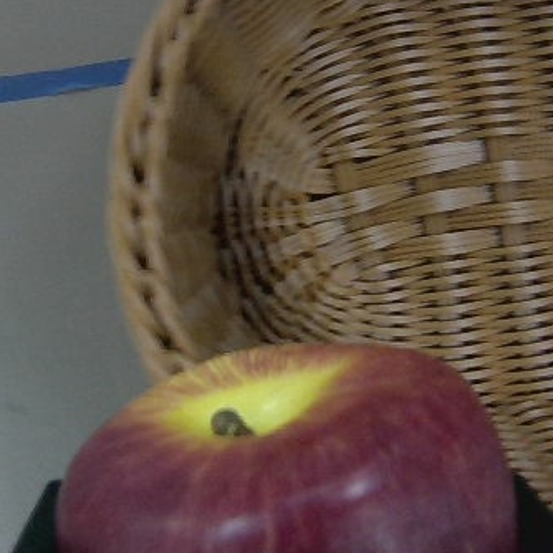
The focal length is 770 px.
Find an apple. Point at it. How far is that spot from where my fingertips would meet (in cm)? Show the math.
Where the fingertips would meet: at (280, 504), depth: about 16.0 cm
Apple: at (283, 484), depth: about 11.9 cm
Ahead = object depth - fingertip depth = 11.9 - 16.0 = -4.1 cm
Right of the fingertips: about -0.2 cm
Down from the fingertips: about -1.8 cm
Distance = sqrt(ahead^2 + right^2 + down^2) = sqrt((-4.1)^2 + (-0.2)^2 + (-1.8)^2) = 4.5 cm
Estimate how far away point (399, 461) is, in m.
0.123
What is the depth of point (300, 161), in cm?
30.5
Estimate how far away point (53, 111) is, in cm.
30.0
